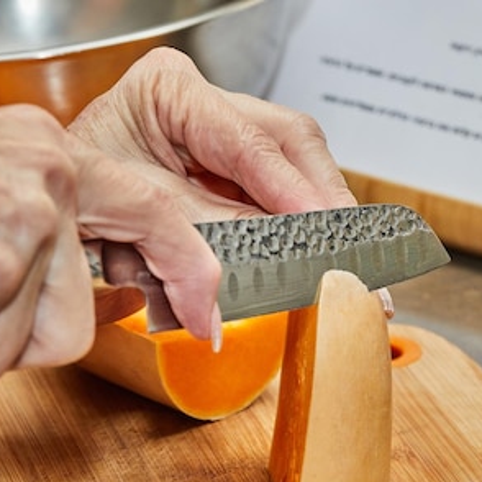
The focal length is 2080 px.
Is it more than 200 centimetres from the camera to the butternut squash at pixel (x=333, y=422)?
Nope
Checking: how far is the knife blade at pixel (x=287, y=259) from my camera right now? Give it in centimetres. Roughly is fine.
80 centimetres
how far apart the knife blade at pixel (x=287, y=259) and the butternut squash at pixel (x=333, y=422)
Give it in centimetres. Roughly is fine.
7 centimetres
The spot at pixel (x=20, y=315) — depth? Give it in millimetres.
709 millimetres
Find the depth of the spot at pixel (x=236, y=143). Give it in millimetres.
869 millimetres
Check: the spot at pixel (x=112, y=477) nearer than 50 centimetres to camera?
Nope
